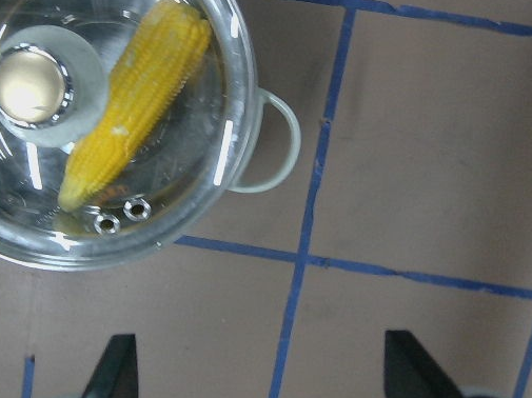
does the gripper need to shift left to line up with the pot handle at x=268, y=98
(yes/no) no
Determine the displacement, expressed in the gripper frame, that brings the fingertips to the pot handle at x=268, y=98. 1.8 cm right; 8.8 cm up; 17.4 cm forward
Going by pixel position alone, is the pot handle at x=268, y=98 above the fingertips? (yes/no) yes
